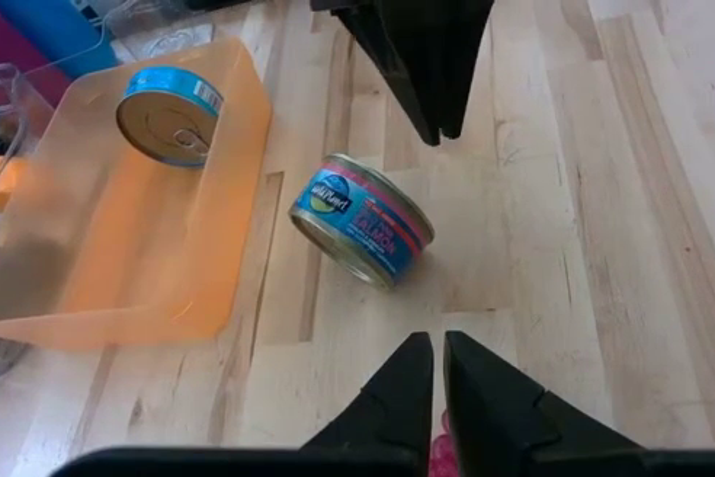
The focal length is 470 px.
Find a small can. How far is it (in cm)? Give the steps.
Location: (356, 217)
Opposite edges: (312, 178), (412, 262)
Size in pixels = sqrt((412 - 312)**2 + (262 - 178)**2) = 131 px
Physical size ~ 7.6 cm
Depth = focal length * physical size / size in pixels = 470 * 7.6 / 131 = 27.3 cm
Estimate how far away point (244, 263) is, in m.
0.361
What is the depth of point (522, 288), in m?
0.292
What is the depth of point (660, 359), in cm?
25.1
